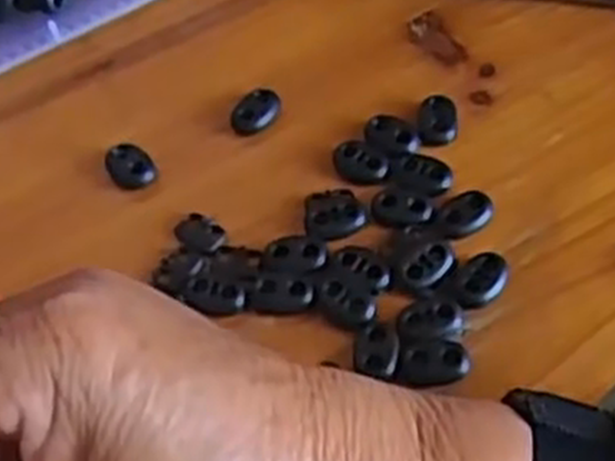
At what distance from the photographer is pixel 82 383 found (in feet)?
0.681

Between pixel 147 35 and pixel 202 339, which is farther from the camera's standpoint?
pixel 147 35

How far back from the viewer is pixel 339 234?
368 millimetres

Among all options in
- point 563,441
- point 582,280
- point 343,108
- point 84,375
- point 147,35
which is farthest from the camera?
point 147,35

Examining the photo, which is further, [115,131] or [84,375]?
[115,131]

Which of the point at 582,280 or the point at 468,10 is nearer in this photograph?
the point at 582,280

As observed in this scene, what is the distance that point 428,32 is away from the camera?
0.425 metres

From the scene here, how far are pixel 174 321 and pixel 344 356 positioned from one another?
123 millimetres

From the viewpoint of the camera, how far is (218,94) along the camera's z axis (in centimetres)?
42.2

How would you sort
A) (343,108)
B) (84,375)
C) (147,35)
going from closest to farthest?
(84,375) → (343,108) → (147,35)

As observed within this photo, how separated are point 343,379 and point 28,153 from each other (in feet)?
0.743

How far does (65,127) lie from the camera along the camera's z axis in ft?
1.396

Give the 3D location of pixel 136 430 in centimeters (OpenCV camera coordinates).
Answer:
(-3.3, 3.9, 20.8)

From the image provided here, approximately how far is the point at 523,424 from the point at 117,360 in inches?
3.59

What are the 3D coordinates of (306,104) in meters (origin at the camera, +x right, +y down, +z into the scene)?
(0.000, -0.049, 0.410)

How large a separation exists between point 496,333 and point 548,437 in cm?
10.9

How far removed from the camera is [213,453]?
0.209m

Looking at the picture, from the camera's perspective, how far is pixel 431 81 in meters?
0.409

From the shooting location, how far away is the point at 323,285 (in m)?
0.356

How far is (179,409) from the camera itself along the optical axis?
0.690 feet

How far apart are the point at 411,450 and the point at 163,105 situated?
23.5cm

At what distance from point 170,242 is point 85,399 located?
0.576 ft

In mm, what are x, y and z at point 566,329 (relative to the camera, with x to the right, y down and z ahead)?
(86, 33, 341)
